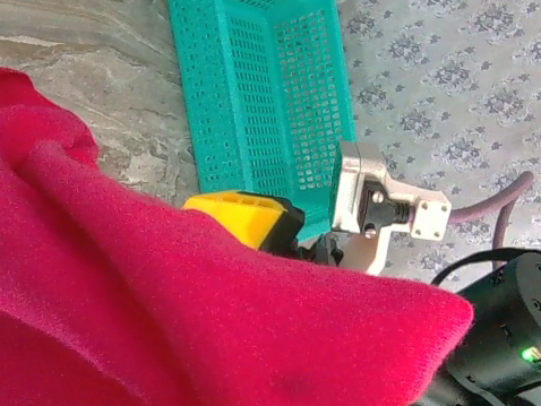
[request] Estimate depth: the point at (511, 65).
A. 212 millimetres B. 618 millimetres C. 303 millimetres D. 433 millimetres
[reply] B
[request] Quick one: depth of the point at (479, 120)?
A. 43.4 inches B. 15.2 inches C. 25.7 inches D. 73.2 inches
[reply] C
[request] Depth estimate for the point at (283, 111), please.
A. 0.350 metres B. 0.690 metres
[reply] B
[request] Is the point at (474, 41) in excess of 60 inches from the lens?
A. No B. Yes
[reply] A
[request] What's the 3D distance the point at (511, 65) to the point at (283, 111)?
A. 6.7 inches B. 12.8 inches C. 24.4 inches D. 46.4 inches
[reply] B
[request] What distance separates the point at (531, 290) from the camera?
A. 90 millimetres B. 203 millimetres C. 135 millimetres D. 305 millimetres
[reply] B
